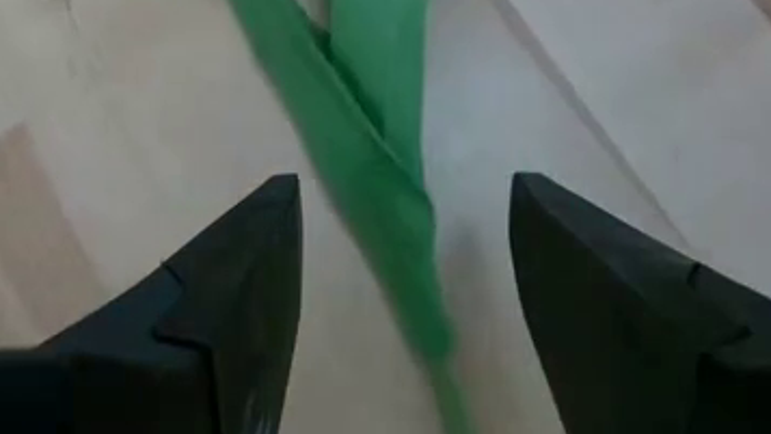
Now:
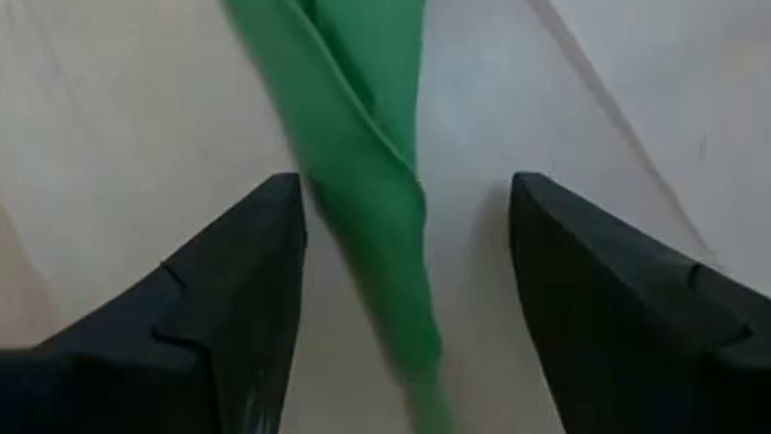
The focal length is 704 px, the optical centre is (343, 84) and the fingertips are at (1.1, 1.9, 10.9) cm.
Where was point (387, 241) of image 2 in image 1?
[403, 247]
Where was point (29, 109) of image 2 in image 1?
[91, 147]
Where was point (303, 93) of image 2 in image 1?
[323, 124]
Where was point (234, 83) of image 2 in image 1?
[261, 119]
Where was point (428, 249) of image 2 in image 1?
[438, 252]
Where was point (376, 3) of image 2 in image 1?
[383, 43]
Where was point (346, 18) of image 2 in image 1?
[358, 58]
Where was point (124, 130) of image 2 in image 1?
[170, 162]
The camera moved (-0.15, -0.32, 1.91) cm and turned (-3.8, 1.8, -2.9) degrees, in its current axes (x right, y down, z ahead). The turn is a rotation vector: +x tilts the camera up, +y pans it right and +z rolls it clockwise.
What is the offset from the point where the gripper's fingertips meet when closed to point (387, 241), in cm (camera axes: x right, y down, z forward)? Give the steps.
Same point in image 1: (403, 247)
Lens distortion: small
Corrected for the turn = (403, 247) rotated by (3.8, -1.8, 2.9) degrees = (373, 200)
Disparity in y = 200 - 241 = -41 px
Pixels from centre = 200 - 84 = 116 px
Depth = (focal length * move down - pixels from centre * move ahead) / disparity = (704 * (-0.32) - 116 * 1.91) / (-41) = (-225.28 - 221.56) / (-41) = -446.84 / (-41) = 10.9 cm
Right of the camera = (x - centre x) * depth / focal length = (387 - 343) * 10.9 / 704 = 0.7 cm
Down from the camera = (y - centre y) * depth / focal length = (241 - 84) * 10.9 / 704 = 2.4 cm
From the fingertips = (right, down, depth) - fingertips = (0.7, 2.4, 10.9) - (1.1, 1.9, 10.9) = (-0.4, 0.5, 0.0) cm
Would closing now pinch that exact spot? yes
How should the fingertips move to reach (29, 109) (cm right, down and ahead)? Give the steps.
Same point in image 1: (91, 147)
Lens distortion: small
Corrected for the turn = (91, 147) rotated by (3.8, -1.8, 2.9) degrees = (65, 87)
Disparity in x = 65 - 29 = 36 px
Pixels from centre = 65 - 343 = -278 px
Depth = (focal length * move right - pixels from centre * move ahead) / disparity = (704 * (-0.15) - (-278) * 1.91) / 36 = (-105.6 - (-530.98)) / 36 = 425.38 / 36 = 11.8 cm
Right of the camera = (x - centre x) * depth / focal length = (29 - 343) * 11.8 / 704 = -5.3 cm
Down from the camera = (y - centre y) * depth / focal length = (109 - 84) * 11.8 / 704 = 0.4 cm
From the fingertips = (right, down, depth) - fingertips = (-5.3, 0.4, 11.8) - (1.1, 1.9, 10.9) = (-6.4, -1.5, 0.9) cm
Would closing now pinch that exact spot? no
